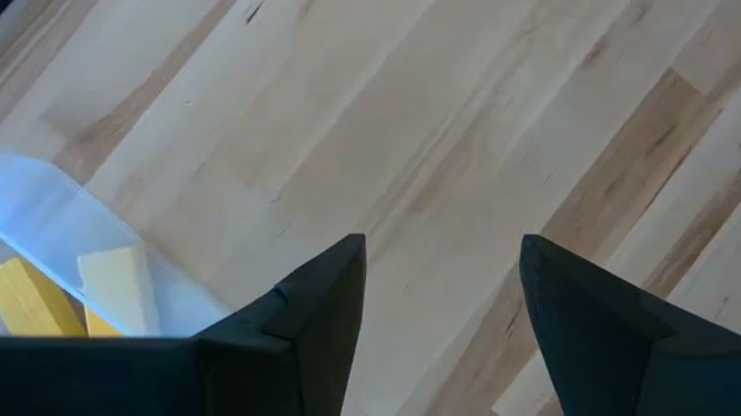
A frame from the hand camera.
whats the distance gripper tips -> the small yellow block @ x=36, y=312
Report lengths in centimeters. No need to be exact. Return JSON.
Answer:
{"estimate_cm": 24}
